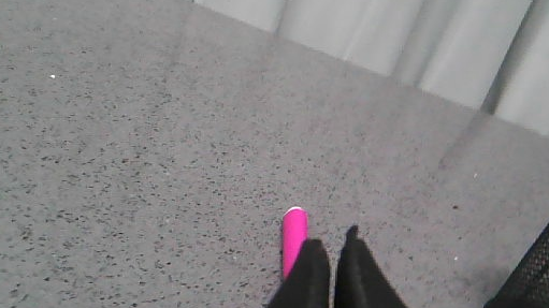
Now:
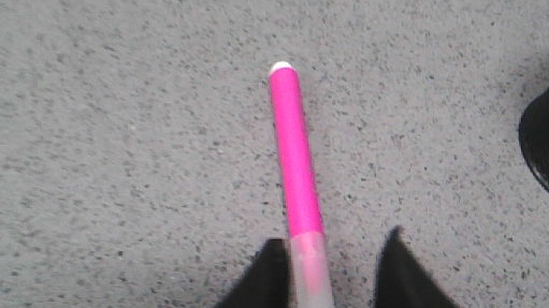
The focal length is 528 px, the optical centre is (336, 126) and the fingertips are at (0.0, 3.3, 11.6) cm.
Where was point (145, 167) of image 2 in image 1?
[171, 250]
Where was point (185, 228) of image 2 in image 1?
[193, 302]
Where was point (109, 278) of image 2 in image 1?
out of view
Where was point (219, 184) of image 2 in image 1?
[228, 279]
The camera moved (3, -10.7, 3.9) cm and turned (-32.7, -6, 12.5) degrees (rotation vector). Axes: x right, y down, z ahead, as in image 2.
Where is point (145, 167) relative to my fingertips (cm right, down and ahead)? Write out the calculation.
In image 1: (171, 250)
Lens distortion: small
Corrected for the turn = (171, 250) rotated by (32.7, 6, -12.5) degrees = (226, -30)
Disparity in y = -30 - 167 = -197 px
Pixels from centre = -30 - 126 = -156 px
Depth = (focal length · move down - pixels from centre · move ahead) / disparity = (528 · (-10.7) - (-156) · 3.9) / (-197) = (-5649.6 - (-608.4)) / (-197) = -5041.2 / (-197) = 25.6 cm
Right of the camera = (x - centre x) · depth / focal length = (145 - 336) · 25.6 / 528 = -9.3 cm
Down from the camera = (y - centre y) · depth / focal length = (167 - 126) · 25.6 / 528 = 2.0 cm
Offset = (right, down, depth) - fingertips = (-9.3, 2.0, 25.6) - (0.0, 3.3, 11.6) = (-9.3, -1.3, 14.0) cm
Would the fingertips close on that exact spot? no
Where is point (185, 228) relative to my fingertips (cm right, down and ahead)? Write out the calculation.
In image 1: (193, 302)
Lens distortion: small
Corrected for the turn = (193, 302) rotated by (32.7, 6, -12.5) degrees = (262, 13)
Disparity in y = 13 - 228 = -215 px
Pixels from centre = 13 - 126 = -113 px
Depth = (focal length · move down - pixels from centre · move ahead) / disparity = (528 · (-10.7) - (-113) · 3.9) / (-215) = (-5649.6 - (-440.7)) / (-215) = -5208.9 / (-215) = 24.2 cm
Right of the camera = (x - centre x) · depth / focal length = (185 - 336) · 24.2 / 528 = -6.9 cm
Down from the camera = (y - centre y) · depth / focal length = (228 - 126) · 24.2 / 528 = 4.7 cm
Offset = (right, down, depth) - fingertips = (-6.9, 4.7, 24.2) - (0.0, 3.3, 11.6) = (-6.9, 1.4, 12.6) cm
Would the fingertips close on that exact spot? no
